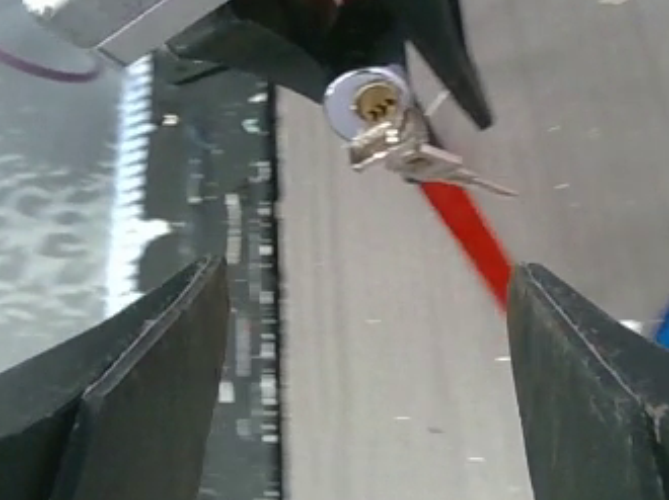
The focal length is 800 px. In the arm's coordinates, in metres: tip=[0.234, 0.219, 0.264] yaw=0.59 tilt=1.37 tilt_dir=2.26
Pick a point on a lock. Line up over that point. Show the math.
Lock: at (367, 102)
Going straight down, the gripper lands at: (611, 458)
Offset right in the picture ≈ -0.017 m
Offset up in the picture ≈ 0.066 m
Picture right, in the arm's axes = (cos(yaw), sin(yaw)) = (cos(0.59), sin(0.59)) = (0.831, 0.556)
Picture up, in the arm's axes = (-sin(yaw), cos(yaw)) = (-0.556, 0.831)
Move = offset right · picture right + offset up · picture up = -0.017 · (0.831, 0.556) + 0.066 · (-0.556, 0.831) = (-0.051, 0.045) m
New position = tip + move = (0.234, 0.219) + (-0.051, 0.045) = (0.183, 0.264) m
Length of the move = √((-0.051)² + 0.045²) = 0.068 m
Lined up already (within 0.02 m)? 0.068 ≥ 0.02, so no
